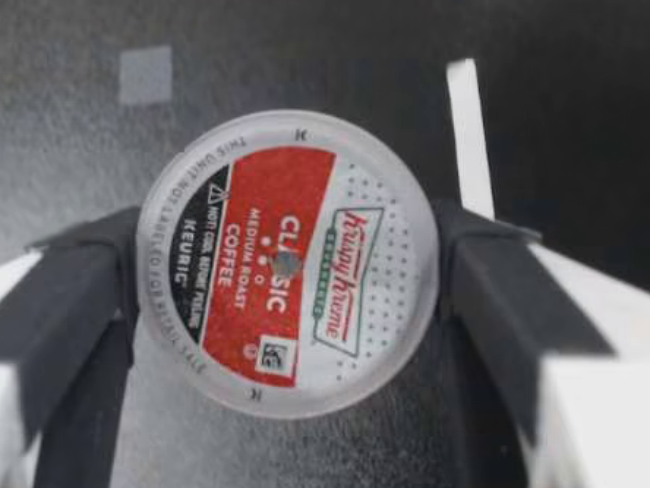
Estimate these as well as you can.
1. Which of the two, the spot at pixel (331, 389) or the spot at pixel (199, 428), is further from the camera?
spot at pixel (199, 428)
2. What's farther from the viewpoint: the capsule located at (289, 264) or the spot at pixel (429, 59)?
spot at pixel (429, 59)
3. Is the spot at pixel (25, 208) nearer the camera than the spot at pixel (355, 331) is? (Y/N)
N
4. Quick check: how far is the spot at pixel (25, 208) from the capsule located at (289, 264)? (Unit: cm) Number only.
21
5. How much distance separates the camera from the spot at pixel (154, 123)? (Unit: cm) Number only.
31
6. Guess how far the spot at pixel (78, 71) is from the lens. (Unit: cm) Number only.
32
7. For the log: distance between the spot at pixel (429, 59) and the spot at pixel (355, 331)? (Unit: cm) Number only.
20
